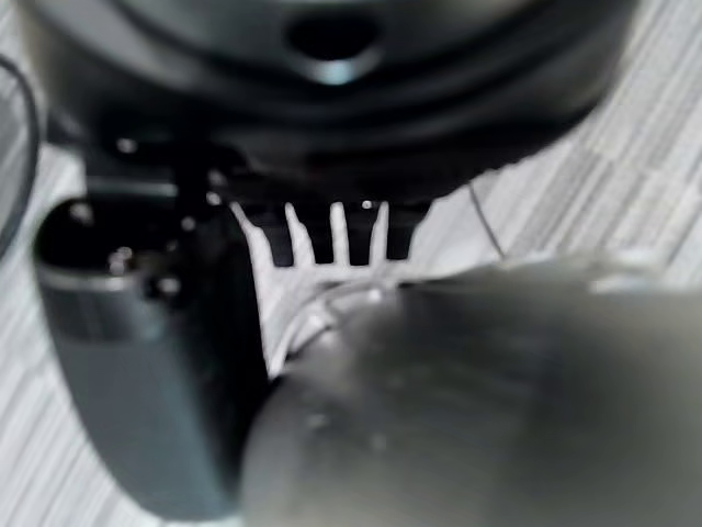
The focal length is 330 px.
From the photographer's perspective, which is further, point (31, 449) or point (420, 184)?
point (31, 449)

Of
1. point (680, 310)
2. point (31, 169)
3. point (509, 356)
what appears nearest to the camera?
point (509, 356)

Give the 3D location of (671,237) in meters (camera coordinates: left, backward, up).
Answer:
(-0.627, -0.641, 0.072)

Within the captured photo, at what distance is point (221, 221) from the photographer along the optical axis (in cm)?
6.6

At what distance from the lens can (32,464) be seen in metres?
0.664

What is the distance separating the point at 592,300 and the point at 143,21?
0.088 meters

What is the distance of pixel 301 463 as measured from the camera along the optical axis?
0.245ft

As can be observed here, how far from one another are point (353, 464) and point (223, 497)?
0.126 feet

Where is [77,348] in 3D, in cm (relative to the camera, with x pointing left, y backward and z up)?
(5.0, -6.1, -1.4)

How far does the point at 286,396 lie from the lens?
9.0 centimetres

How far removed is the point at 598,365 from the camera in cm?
5.3

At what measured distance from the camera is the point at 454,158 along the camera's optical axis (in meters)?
0.061

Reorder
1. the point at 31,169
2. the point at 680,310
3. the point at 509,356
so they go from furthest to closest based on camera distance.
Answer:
the point at 31,169 → the point at 680,310 → the point at 509,356

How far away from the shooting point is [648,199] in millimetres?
651

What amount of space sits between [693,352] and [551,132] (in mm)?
58

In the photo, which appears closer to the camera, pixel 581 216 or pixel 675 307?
pixel 675 307

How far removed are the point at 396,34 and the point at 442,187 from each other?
0.034 metres

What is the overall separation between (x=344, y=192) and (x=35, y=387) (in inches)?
35.90

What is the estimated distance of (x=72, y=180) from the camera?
2.071ft

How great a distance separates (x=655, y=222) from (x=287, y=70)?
85.8cm

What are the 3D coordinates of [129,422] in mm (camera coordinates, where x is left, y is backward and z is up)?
(47, -70, -31)

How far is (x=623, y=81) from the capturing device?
652 millimetres

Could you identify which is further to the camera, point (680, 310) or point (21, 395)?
point (21, 395)
